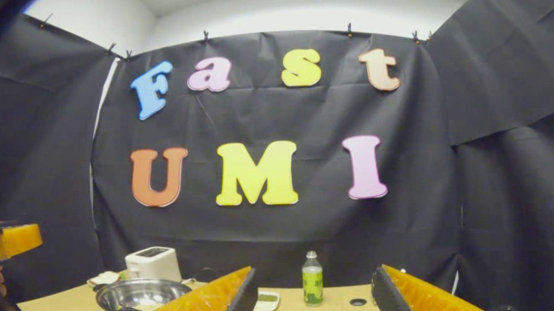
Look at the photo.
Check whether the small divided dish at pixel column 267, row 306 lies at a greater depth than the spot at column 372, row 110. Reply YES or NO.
NO.
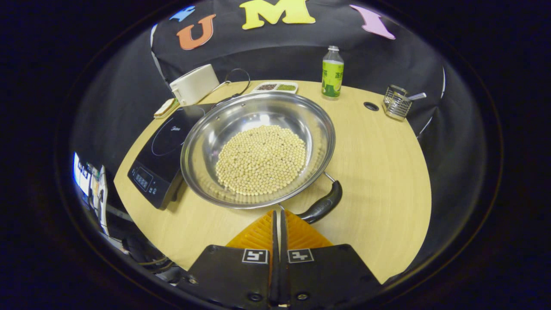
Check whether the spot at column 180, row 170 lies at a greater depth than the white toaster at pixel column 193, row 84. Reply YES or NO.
NO.
